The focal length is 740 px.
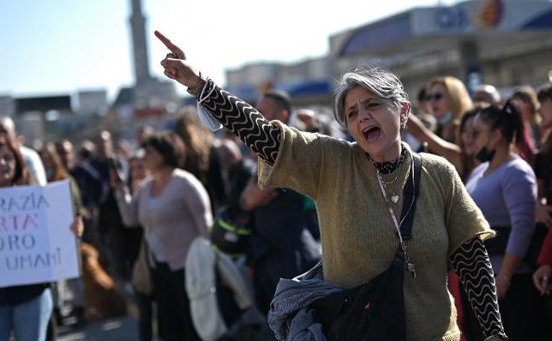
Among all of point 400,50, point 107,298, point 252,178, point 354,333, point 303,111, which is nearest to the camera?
point 354,333

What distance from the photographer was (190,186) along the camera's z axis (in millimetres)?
5923

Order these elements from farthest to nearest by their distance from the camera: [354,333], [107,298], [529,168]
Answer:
[107,298] > [529,168] > [354,333]

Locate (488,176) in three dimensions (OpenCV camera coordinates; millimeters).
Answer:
(1289, 33, 4483)

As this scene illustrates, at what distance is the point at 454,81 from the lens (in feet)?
20.1

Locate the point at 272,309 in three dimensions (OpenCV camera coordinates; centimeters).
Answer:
(-1, 53, 281)

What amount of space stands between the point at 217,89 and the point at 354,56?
32503 mm

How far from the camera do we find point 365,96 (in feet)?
8.85

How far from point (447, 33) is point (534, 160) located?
2385 centimetres

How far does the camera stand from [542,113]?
523 centimetres

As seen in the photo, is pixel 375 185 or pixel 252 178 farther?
pixel 252 178

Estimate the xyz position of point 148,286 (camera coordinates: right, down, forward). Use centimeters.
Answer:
(-112, 102, 657)

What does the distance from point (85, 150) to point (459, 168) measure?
29.1ft

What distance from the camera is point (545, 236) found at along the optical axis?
4.54 metres

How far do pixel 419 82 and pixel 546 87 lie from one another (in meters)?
53.1

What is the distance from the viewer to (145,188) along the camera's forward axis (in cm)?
626

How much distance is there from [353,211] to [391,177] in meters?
0.20

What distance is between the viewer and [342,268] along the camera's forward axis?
2698mm

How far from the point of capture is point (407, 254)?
2663 mm

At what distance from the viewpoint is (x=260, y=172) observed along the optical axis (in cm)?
265

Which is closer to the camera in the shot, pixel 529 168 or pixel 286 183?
pixel 286 183

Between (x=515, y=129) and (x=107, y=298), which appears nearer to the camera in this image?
(x=515, y=129)

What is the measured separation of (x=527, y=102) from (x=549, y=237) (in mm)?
2542
